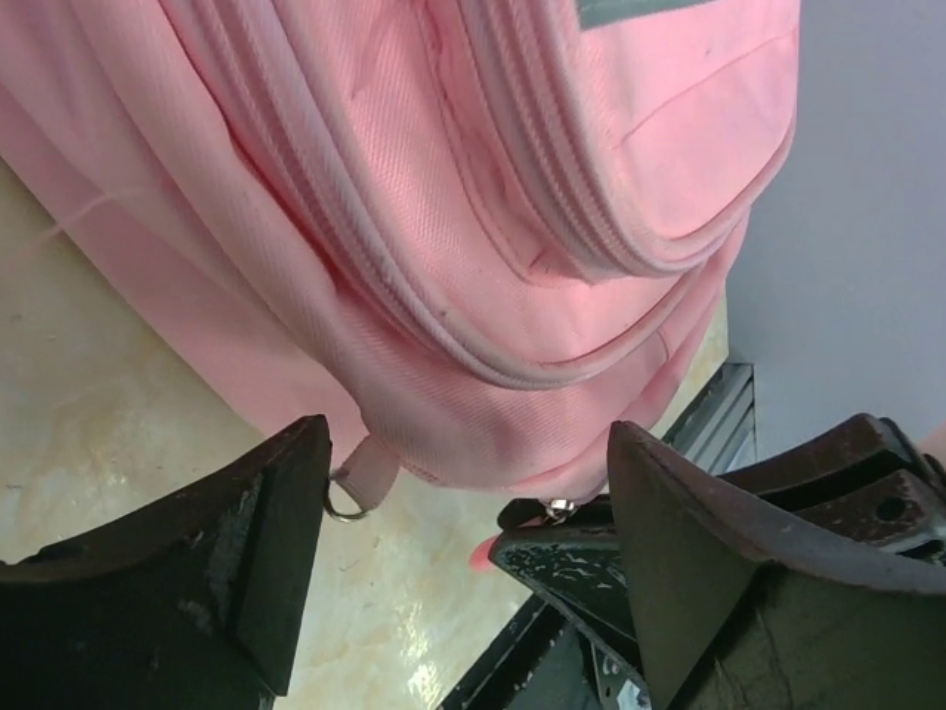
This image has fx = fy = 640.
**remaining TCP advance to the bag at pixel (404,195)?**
about 1.9 centimetres

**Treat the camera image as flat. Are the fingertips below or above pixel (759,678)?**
above

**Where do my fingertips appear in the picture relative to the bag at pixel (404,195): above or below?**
below

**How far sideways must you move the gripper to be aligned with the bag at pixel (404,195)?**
1.1 centimetres left

